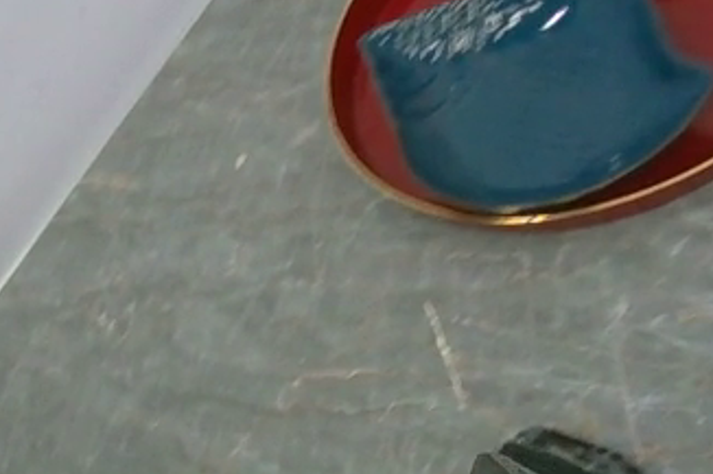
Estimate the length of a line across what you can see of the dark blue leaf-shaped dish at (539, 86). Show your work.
Real size ~ 14.6 cm
Opposite edges: (398, 140), (670, 45)
Size in the image = sqrt((670 - 398)**2 + (140 - 45)**2) = 288 px
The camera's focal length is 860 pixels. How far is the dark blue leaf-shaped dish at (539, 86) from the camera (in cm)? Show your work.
Distance from the camera = focal length * real size / size in the image = 860 * 14.6 / 288 = 43.6 cm
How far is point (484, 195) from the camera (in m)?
0.455
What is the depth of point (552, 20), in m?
0.472
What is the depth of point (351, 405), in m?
0.474
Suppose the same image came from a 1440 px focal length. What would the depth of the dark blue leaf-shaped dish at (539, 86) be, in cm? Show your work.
Distance from the camera = focal length * real size / size in the image = 1440 * 14.6 / 288 = 73.0 cm
